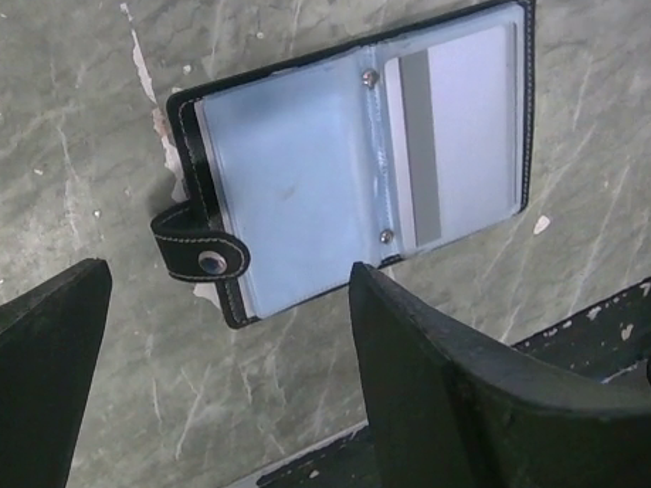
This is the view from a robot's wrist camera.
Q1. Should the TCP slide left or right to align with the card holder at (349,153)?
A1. Right.

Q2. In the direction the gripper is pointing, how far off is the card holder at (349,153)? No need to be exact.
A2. 76 mm.

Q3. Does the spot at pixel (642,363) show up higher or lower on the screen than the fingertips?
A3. Lower.

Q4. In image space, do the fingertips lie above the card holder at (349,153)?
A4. No.

